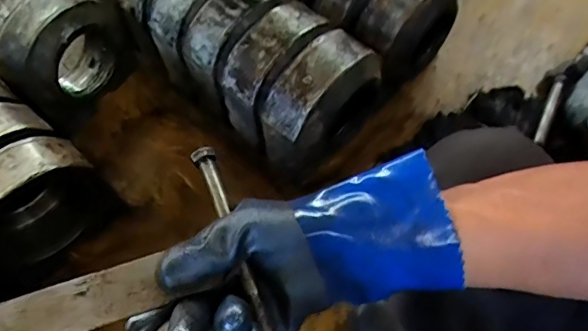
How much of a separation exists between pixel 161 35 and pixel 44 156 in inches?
12.77

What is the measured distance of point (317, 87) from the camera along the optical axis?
747 millimetres

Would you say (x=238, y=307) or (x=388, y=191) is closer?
(x=238, y=307)

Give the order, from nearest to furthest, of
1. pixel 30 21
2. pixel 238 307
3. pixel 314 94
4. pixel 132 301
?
pixel 238 307 → pixel 132 301 → pixel 314 94 → pixel 30 21

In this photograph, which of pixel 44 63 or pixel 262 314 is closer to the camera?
pixel 262 314

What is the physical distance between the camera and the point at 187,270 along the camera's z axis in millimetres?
299

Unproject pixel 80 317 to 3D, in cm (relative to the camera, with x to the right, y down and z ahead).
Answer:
(-13.6, 9.7, 30.3)

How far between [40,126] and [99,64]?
0.897 feet

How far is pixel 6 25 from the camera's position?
2.726 ft

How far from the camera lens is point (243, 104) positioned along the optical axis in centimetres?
82.9

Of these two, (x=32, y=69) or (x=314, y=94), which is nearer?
(x=314, y=94)

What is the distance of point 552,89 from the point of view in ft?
3.207

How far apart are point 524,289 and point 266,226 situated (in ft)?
0.614

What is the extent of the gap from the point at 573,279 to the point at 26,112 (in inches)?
31.60

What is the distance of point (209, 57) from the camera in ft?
2.735

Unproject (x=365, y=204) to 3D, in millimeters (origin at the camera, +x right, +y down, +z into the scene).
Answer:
(47, 25, 312)

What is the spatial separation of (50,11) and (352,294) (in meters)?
0.780

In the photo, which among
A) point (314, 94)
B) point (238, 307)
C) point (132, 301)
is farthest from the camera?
point (314, 94)

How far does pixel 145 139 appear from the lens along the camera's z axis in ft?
3.223

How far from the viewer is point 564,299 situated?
0.335 metres

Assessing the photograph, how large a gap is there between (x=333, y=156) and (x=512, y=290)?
1.946ft

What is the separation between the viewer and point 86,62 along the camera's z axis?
1030 mm

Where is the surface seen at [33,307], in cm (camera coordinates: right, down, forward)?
(-16.6, 9.1, 30.3)
